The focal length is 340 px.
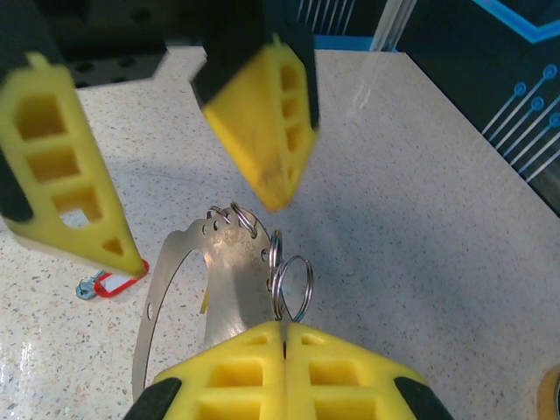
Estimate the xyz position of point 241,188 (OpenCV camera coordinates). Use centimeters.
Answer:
(-4.7, -2.9, 40.0)

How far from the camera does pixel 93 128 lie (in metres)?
0.42

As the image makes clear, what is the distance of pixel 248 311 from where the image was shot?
11.5 centimetres

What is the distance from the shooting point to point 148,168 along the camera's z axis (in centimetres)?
39.3

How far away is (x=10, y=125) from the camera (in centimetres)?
7.7

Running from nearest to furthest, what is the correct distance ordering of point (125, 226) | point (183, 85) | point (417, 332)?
point (125, 226)
point (417, 332)
point (183, 85)

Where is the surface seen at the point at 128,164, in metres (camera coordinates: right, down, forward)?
(-0.175, -0.057, 0.391)

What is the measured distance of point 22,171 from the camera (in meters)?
0.08

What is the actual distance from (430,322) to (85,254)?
33.4cm

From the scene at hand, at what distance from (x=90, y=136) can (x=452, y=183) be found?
48.7cm

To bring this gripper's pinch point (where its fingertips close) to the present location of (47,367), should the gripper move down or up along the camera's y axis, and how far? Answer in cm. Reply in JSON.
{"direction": "down", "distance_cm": 8.1}

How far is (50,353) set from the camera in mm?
261

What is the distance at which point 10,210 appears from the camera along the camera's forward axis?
79 millimetres

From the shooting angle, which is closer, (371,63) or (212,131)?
(212,131)

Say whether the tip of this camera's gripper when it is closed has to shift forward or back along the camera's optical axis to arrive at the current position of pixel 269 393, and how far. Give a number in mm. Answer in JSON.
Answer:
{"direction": "back", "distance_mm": 34}

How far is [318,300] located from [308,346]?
26.3 cm

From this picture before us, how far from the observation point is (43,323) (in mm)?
273

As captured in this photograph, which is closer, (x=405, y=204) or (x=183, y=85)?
(x=405, y=204)

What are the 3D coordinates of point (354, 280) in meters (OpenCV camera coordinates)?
(0.076, 0.069, 0.353)

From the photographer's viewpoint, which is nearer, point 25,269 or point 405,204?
point 25,269

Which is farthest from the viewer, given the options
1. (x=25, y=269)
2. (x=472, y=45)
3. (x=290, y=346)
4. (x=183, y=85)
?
(x=472, y=45)

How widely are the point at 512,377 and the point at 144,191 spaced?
411 mm

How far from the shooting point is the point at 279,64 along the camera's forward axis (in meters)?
0.13

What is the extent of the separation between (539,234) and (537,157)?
0.13 m

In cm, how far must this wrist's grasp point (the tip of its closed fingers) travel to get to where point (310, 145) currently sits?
8.1

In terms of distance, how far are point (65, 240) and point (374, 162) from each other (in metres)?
0.44

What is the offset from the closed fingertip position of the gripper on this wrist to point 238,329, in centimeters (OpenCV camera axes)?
(-1.6, 0.6, 2.6)
